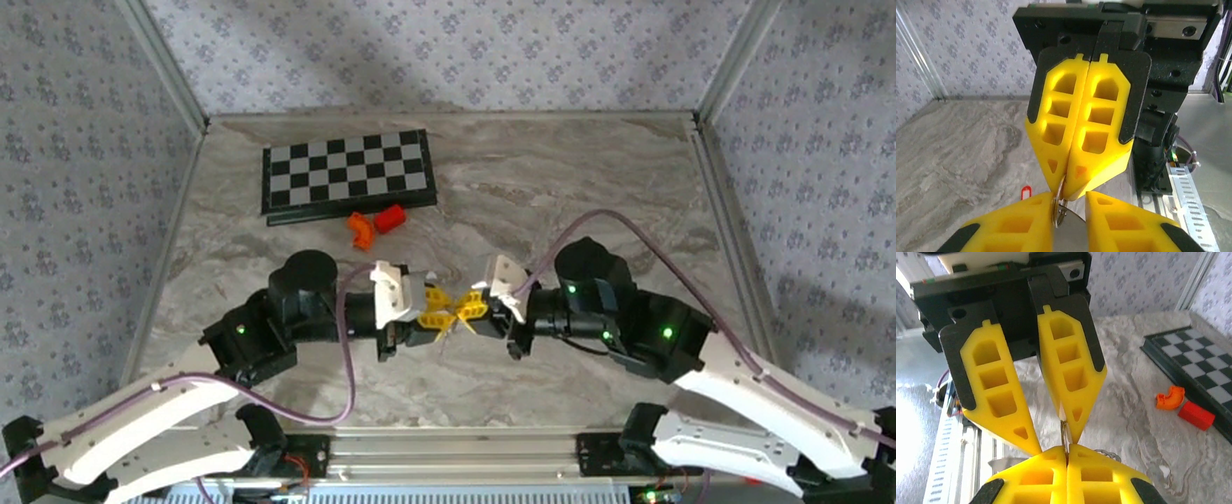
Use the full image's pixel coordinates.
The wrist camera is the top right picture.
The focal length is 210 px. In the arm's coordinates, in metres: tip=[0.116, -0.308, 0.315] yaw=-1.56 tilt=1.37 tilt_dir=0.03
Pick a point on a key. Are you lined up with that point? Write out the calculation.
Key: at (1057, 209)
Spot straight below the gripper: (1069, 203)
Offset right in the picture ≈ -0.005 m
Offset up in the picture ≈ -0.005 m
Picture right, in the arm's axes = (cos(yaw), sin(yaw)) = (cos(-1.56), sin(-1.56)) = (0.011, -1.000)
Picture up, in the arm's axes = (-sin(yaw), cos(yaw)) = (1.000, 0.011)
Move = offset right × picture right + offset up × picture up = -0.005 × (0.011, -1.000) + (-0.005) × (1.000, 0.011) = (-0.005, 0.005) m
New position = tip + move = (0.116, -0.308) + (-0.005, 0.005) = (0.111, -0.303) m
Length of the move = √((-0.005)² + 0.005²) = 0.007 m
Lined up (within 0.02 m)? 0.007 < 0.02, so yes
